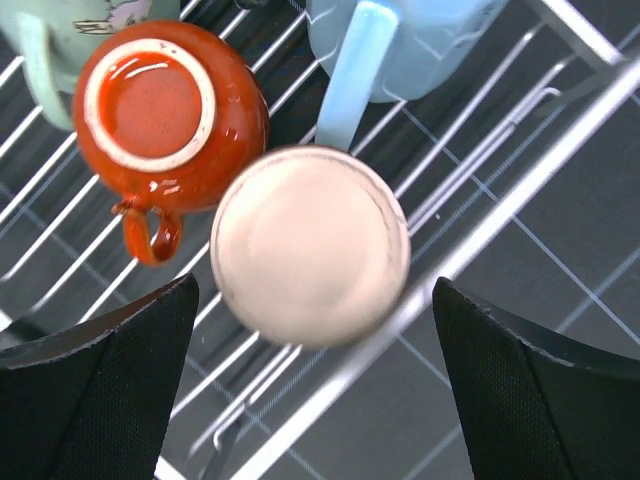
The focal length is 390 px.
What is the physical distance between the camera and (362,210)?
4.77 inches

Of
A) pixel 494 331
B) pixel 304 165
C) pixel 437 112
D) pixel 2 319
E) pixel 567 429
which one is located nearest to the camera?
pixel 567 429

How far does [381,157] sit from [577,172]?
12.9 cm

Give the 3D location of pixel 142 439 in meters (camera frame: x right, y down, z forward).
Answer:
(-0.048, 0.054, 0.104)

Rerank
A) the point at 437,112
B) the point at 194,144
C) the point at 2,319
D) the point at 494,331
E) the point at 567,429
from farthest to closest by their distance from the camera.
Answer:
the point at 437,112 > the point at 2,319 > the point at 194,144 > the point at 494,331 > the point at 567,429

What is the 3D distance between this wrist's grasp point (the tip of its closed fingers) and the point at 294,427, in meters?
0.06

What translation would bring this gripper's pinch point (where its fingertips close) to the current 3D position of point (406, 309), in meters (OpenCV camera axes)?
(0.038, 0.011, 0.012)

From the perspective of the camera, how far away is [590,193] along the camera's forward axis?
253mm

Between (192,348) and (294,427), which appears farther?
(192,348)

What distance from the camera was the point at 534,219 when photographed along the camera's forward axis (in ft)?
0.83

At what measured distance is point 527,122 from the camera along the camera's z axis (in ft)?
0.82

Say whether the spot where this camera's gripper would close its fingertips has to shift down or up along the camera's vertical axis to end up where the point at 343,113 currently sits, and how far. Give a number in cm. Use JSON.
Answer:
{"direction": "up", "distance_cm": 6.6}

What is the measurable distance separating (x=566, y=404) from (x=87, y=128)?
17.4 centimetres

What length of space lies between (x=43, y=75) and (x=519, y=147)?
0.855 ft

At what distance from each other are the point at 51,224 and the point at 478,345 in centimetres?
26.9

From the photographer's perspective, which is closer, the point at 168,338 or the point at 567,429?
the point at 567,429

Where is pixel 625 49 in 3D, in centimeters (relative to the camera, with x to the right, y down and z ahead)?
(19.4, -12.1, 24.7)

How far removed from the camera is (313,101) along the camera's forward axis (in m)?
0.25

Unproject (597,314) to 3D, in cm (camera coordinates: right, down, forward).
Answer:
(18.4, 5.0, 25.8)

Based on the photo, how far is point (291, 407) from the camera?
263 mm

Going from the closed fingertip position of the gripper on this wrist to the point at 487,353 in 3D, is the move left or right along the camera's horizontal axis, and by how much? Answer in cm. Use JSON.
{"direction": "right", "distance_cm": 4.6}

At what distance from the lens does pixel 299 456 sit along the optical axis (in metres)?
0.27

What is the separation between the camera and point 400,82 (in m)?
0.17

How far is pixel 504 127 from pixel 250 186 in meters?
0.20

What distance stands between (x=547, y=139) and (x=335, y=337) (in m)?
0.21

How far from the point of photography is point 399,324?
16.2 centimetres

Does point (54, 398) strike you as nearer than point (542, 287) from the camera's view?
Yes
